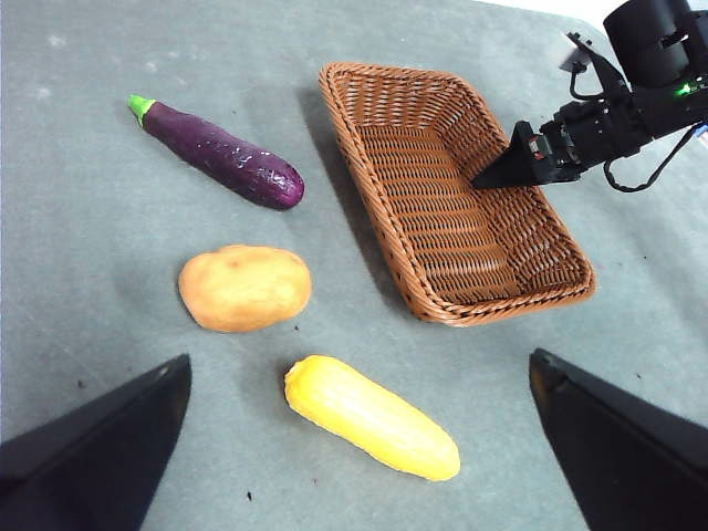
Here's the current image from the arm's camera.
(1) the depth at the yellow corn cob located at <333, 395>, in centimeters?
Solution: 32.2 cm or so.
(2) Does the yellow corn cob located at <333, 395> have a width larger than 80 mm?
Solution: no
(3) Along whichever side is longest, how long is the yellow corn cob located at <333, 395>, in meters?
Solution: 0.133 m end to end.
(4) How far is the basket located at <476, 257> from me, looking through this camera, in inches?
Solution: It's 19.8 in away.
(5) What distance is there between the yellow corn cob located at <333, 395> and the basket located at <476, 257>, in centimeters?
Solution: Looks like 24.3 cm.
